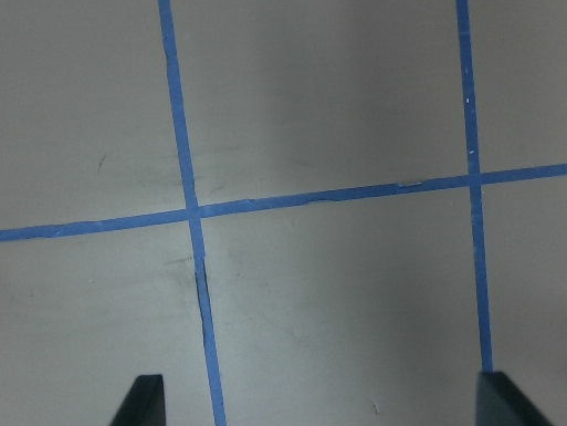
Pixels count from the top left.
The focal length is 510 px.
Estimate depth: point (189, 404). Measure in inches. 18.0 in
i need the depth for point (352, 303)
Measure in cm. 44.7 cm
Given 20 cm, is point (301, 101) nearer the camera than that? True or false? false
